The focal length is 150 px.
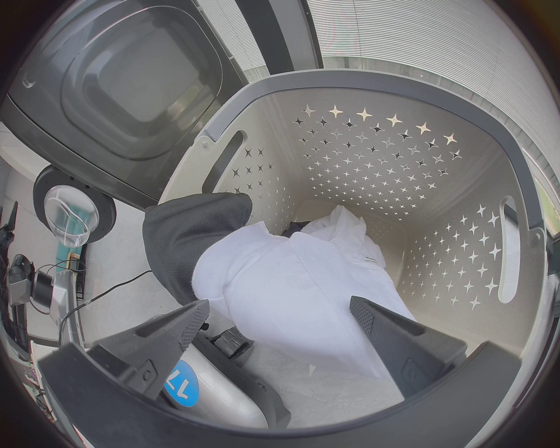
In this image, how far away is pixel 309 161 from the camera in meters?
0.301

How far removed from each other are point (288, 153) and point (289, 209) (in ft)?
0.494

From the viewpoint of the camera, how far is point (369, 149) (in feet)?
0.682

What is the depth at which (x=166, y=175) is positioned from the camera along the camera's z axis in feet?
0.742

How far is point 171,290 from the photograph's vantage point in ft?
0.351

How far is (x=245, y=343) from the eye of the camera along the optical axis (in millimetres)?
318

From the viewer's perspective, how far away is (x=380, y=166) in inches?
8.95

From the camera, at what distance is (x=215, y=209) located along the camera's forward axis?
14.9cm

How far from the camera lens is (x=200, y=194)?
0.154 meters

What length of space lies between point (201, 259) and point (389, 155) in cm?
28.6

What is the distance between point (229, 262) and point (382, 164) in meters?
0.274

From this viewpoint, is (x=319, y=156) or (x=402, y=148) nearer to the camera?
(x=402, y=148)

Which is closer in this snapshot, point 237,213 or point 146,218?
point 146,218

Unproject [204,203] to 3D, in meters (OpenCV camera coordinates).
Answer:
(-0.079, -0.022, 0.148)

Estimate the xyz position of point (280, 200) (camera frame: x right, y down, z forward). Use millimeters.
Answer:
(0, -54, 353)

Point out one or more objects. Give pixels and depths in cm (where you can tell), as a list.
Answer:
- white shirt (292, 285)
- black garment (187, 233): 11.9 cm

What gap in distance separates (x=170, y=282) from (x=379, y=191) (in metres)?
0.373

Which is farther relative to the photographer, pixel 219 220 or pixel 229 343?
pixel 229 343
